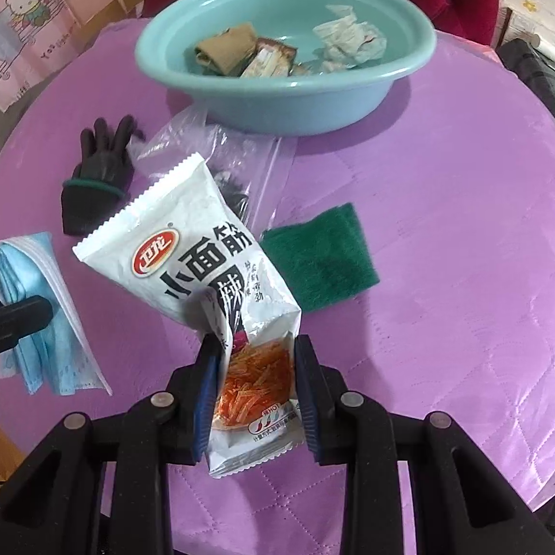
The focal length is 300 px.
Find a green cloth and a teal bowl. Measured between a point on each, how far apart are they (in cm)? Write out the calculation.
Green cloth: at (320, 257), depth ≈ 19.9 cm
Teal bowl: at (199, 19), depth ≈ 24.6 cm
Difference across the image ≈ 29.5 cm
Depth difference = 24.6 - 19.9 = 4.7 cm
Total distance = sqrt(difference across the image^2 + depth difference^2) = sqrt(29.5^2 + 4.7^2) = 29.9 cm
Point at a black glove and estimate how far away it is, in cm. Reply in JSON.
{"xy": [94, 193], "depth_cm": 22.0}
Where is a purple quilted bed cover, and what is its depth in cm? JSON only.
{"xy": [494, 318], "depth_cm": 17.0}
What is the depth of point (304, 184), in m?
0.23
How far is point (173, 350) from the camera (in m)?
0.21
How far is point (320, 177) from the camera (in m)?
0.23
